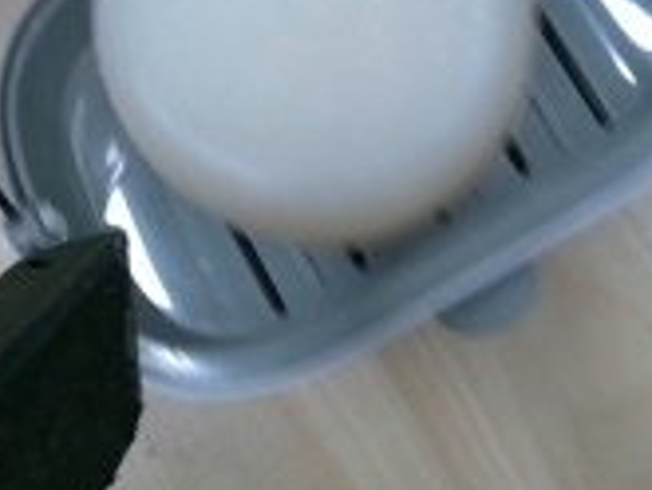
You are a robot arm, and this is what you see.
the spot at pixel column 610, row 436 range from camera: 19.6 centimetres
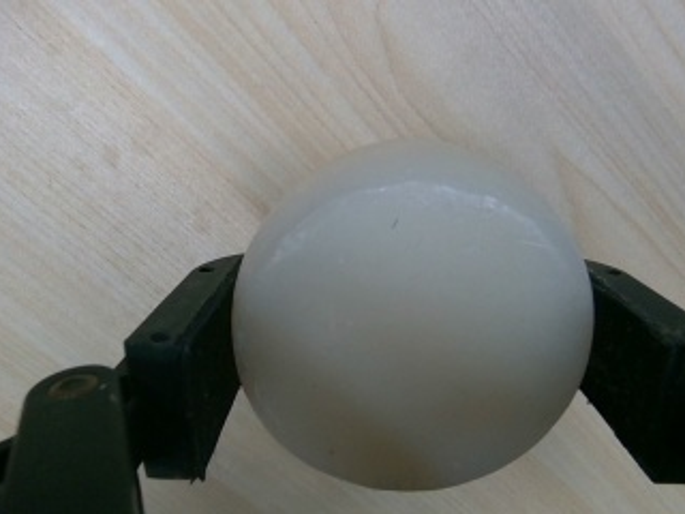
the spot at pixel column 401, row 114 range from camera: 12.9 centimetres
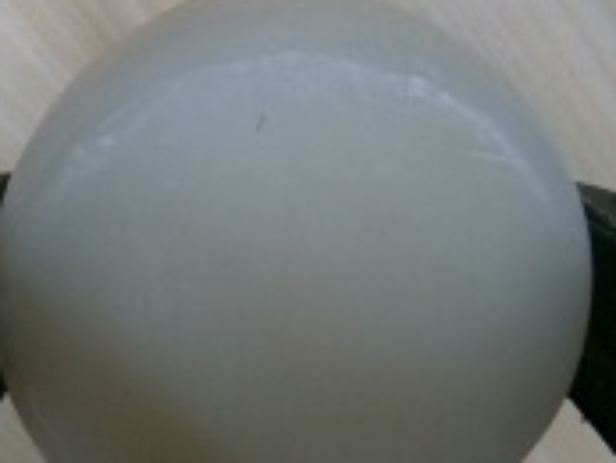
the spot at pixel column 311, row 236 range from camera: 7.5 centimetres
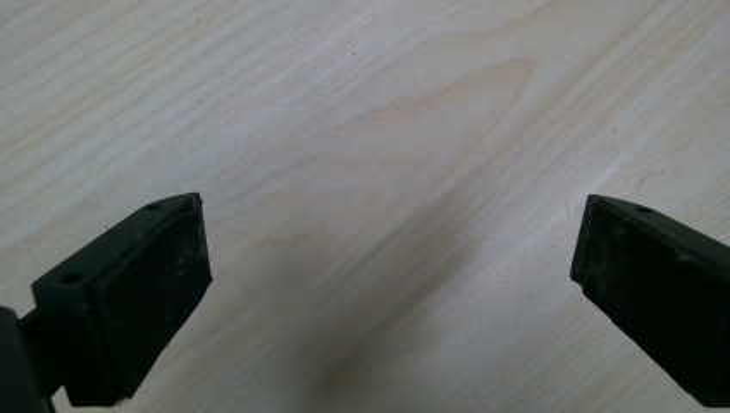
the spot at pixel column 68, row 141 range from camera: 12.0 centimetres
